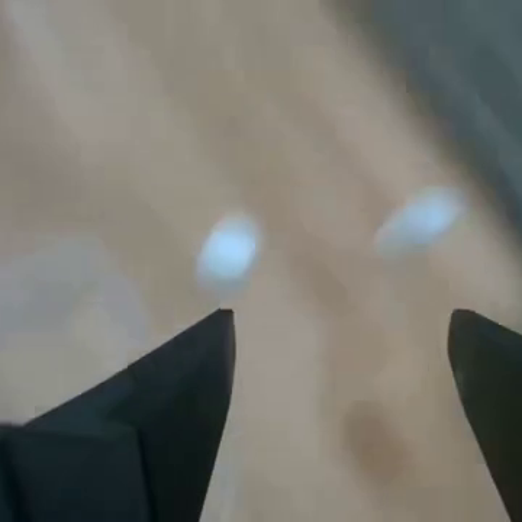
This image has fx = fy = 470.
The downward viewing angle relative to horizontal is 67 degrees.
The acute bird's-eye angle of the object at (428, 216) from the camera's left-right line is 39 degrees.
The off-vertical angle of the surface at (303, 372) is 90 degrees.
